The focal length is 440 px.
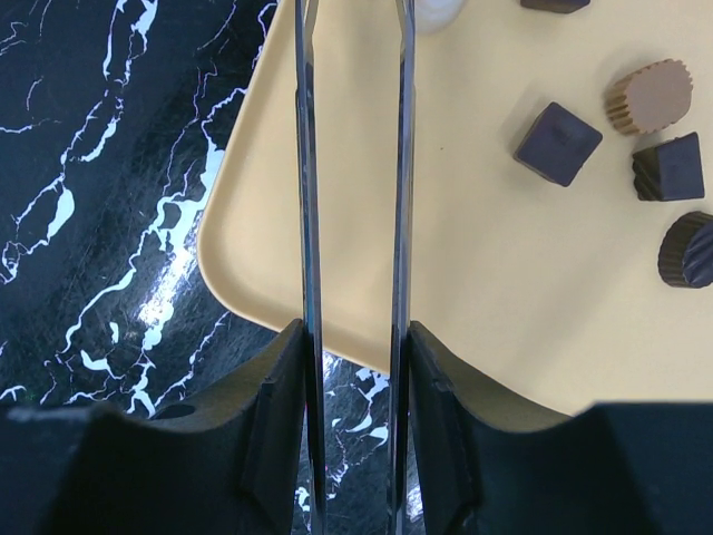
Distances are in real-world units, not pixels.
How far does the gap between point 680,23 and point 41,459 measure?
0.259 m

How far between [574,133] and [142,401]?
245 mm

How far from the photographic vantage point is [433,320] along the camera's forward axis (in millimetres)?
214

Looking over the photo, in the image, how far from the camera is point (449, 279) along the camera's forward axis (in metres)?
0.211

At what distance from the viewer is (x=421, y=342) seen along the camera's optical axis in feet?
0.385

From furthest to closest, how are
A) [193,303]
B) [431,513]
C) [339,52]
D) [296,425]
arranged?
1. [193,303]
2. [339,52]
3. [296,425]
4. [431,513]

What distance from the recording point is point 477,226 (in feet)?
0.677

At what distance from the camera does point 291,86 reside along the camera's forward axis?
19.6 centimetres

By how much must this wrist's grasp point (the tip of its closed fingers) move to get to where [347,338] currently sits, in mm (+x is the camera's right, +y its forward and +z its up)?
(-5, 65, -13)

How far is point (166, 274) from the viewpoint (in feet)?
0.707

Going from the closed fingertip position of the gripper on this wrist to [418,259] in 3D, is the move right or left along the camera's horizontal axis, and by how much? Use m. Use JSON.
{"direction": "right", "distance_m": 0.029}

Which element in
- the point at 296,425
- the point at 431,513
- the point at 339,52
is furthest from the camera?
the point at 339,52

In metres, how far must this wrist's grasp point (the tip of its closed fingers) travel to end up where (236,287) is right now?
0.085

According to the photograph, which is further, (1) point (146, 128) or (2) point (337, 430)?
(2) point (337, 430)

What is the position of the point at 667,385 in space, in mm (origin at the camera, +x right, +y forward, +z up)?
(155, 218, -57)

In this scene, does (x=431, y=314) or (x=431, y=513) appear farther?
(x=431, y=314)

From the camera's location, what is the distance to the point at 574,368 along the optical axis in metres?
0.217

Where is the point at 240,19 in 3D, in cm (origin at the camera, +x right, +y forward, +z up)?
(-5.5, 19.6, 11.4)

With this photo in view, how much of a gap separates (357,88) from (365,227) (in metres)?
0.063

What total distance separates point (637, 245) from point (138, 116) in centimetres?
24.5

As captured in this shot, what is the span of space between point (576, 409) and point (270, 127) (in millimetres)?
205

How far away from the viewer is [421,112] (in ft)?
0.648

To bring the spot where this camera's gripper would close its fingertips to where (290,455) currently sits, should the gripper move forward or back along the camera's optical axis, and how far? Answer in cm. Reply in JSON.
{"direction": "back", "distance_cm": 4.2}

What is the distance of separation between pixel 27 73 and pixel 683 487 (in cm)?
26.9

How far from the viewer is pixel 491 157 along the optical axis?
0.201 metres

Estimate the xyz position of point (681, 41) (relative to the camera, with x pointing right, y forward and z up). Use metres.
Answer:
(0.142, 0.191, 0.102)

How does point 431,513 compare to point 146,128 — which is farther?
point 146,128
